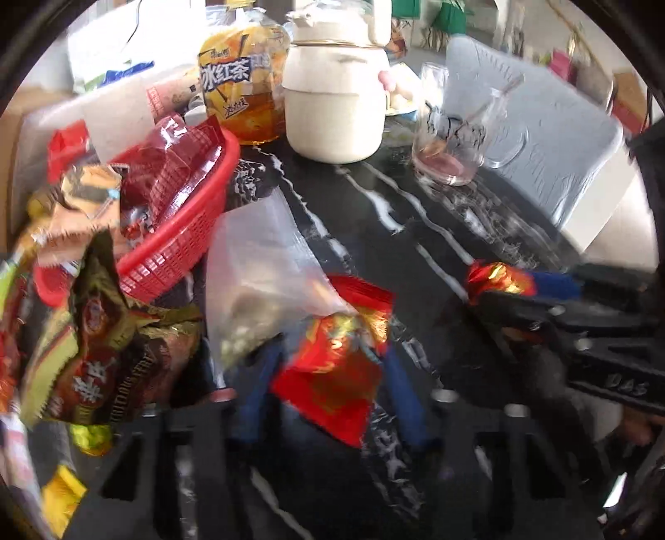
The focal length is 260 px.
[INFO] pixel x=470, y=143 depth (inches): 6.9
[INFO] farther item, the red basket at x=174, y=249 vs pixel x=193, y=288: pixel x=193, y=288
[INFO] pixel x=232, y=327 ↔ pixel x=146, y=131 distance (inches): 9.0
[INFO] iced tea bottle pixel: x=240, y=83
